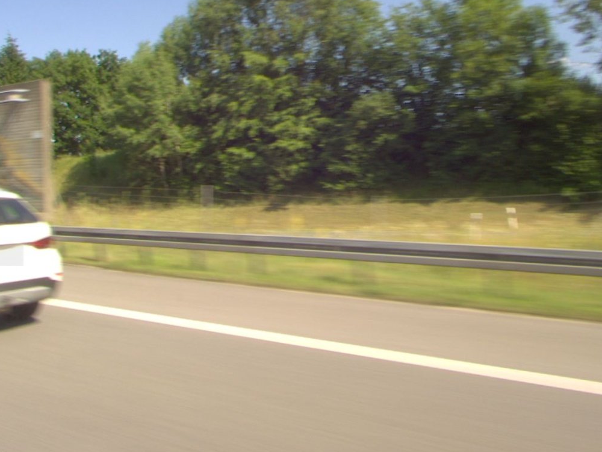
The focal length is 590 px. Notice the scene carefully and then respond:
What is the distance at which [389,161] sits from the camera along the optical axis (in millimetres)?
35658

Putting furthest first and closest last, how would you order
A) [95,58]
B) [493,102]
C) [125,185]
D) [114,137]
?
1. [95,58]
2. [125,185]
3. [114,137]
4. [493,102]

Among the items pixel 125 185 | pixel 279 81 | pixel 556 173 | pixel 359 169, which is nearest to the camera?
pixel 556 173

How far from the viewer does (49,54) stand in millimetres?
65670

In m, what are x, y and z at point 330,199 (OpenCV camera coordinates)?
(1.85, -1.61, 37.57)

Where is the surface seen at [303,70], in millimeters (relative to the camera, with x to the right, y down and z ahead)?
(161, -10847, 42322)

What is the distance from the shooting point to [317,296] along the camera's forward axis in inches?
338

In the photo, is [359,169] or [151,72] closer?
[359,169]

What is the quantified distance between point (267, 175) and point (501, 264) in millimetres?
34845

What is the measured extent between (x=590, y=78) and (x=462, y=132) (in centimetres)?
710

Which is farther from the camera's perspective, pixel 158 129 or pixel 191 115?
pixel 191 115

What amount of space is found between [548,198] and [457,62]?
9.27m

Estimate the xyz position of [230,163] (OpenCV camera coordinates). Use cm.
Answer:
(-494, -420, 4115)

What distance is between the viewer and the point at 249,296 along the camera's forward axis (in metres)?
8.56

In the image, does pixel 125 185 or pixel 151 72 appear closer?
pixel 151 72

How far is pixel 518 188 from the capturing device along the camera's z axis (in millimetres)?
31806

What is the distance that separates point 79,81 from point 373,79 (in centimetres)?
4101

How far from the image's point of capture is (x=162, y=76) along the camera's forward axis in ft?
138

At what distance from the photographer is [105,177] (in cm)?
5334

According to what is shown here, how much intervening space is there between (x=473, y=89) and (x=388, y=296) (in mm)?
28026

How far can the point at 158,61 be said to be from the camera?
138ft

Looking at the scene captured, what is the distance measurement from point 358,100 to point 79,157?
109 ft

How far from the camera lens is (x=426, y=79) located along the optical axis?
37.0m
